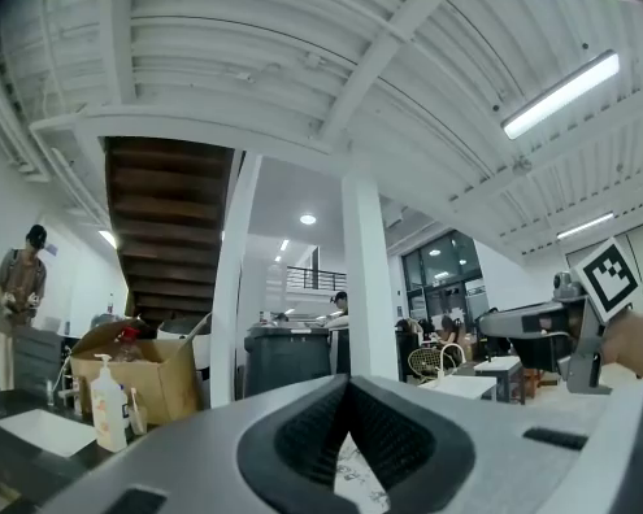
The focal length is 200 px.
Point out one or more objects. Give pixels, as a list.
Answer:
- person (14, 295)

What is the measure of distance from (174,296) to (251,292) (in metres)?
1.11

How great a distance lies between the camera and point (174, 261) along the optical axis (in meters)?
2.05

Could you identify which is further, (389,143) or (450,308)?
(450,308)

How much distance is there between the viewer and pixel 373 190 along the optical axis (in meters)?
1.58

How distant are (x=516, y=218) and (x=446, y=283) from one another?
3747 mm

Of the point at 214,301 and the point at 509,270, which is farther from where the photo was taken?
the point at 509,270

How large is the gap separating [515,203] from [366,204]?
265.9 cm

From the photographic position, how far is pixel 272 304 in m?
2.25

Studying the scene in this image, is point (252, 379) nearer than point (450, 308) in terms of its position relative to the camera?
Yes

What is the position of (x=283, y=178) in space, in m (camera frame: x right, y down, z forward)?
(-1.103, -2.268, 5.558)

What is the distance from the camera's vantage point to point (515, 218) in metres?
2.47

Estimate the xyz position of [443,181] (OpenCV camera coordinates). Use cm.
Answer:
(143.9, -96.5, 204.6)

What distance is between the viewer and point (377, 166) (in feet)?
5.82

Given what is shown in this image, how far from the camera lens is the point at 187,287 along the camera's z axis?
2270 mm

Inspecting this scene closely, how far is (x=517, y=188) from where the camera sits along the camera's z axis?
1.87 meters

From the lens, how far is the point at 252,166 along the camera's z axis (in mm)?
1473

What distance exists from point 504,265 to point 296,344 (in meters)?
6.31
